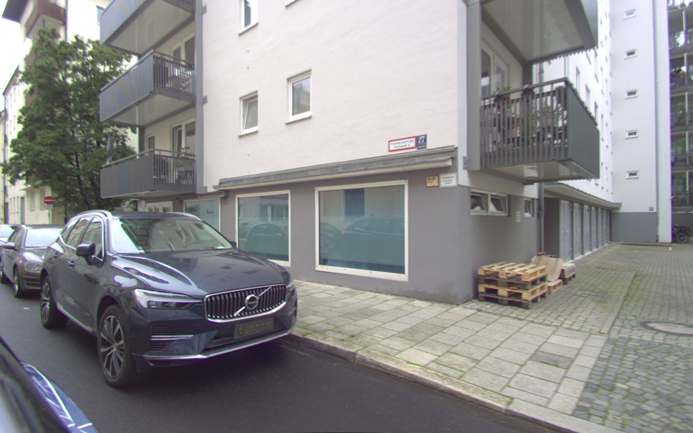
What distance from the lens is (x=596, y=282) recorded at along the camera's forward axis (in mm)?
8395

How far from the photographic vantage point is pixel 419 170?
627 centimetres

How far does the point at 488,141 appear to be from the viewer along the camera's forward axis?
19.8ft

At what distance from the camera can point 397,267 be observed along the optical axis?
6.78m

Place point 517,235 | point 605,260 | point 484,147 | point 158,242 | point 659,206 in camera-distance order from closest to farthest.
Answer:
point 158,242
point 484,147
point 517,235
point 605,260
point 659,206

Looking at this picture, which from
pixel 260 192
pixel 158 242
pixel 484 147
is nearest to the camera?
pixel 158 242

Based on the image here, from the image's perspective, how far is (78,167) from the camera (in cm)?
2372

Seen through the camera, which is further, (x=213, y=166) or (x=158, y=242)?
(x=213, y=166)

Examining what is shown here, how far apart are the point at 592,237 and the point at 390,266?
1570cm

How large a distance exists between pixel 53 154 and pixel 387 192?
23075 millimetres

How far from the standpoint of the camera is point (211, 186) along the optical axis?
1085 cm

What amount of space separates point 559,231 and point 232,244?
11038 mm

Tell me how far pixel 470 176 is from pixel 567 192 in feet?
24.2

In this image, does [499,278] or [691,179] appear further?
[691,179]

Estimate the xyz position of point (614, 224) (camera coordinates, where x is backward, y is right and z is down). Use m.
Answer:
(-25.56, 19.43, 0.62)

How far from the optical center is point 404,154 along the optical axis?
6467mm

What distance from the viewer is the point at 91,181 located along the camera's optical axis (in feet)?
78.5

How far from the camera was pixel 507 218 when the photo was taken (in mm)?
7652

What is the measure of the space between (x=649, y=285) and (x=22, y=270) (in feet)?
44.4

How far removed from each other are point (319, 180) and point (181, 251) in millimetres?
3819

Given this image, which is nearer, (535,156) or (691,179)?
(535,156)

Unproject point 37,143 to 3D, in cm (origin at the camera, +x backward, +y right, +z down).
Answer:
(-2155, -1815, -420)

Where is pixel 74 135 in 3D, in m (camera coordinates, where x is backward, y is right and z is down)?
(-23.44, -17.35, -5.07)
